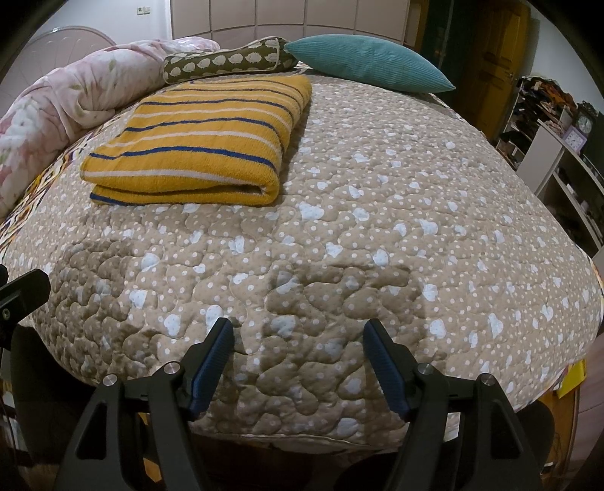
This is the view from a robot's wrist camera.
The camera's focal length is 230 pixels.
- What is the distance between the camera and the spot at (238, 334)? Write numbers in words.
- five inches
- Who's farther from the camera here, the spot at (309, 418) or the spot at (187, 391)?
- the spot at (309, 418)
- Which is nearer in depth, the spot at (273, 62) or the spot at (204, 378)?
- the spot at (204, 378)
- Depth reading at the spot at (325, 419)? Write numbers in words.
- four inches
